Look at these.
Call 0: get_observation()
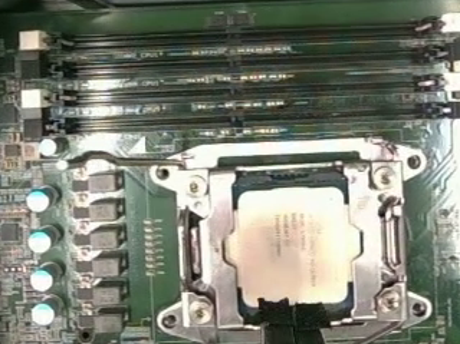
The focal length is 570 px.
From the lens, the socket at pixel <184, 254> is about 8 inches away.
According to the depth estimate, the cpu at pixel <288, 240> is 8 inches from the camera.
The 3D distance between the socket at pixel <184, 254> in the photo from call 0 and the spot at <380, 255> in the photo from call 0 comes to 3 inches.
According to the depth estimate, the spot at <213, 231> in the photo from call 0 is 8 inches from the camera.
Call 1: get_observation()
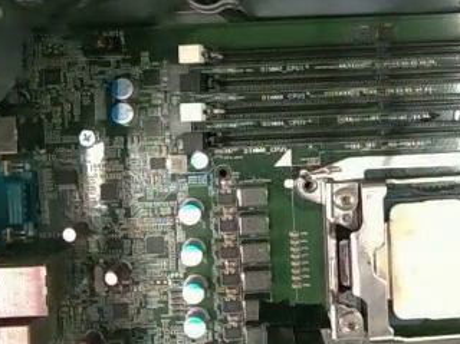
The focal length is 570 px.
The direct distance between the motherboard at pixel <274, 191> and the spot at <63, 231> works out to 3 inches.
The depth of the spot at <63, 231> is 9 inches.
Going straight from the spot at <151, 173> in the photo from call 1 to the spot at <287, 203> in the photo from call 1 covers 2 inches.
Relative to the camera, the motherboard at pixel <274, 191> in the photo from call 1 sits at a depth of 9 inches.
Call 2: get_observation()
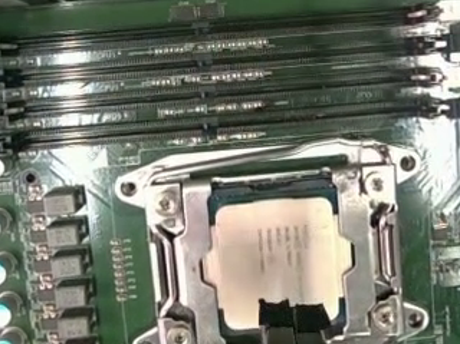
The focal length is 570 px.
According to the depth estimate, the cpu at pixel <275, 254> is 8 inches from the camera.
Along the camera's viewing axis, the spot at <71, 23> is 7 inches out.
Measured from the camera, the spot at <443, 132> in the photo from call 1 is 8 inches away.
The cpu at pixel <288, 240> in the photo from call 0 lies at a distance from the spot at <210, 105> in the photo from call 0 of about 2 inches.
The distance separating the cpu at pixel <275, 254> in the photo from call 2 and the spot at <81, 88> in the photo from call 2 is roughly 3 inches.
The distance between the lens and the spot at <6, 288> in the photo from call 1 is 8 inches.
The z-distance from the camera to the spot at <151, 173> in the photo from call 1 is 9 inches.
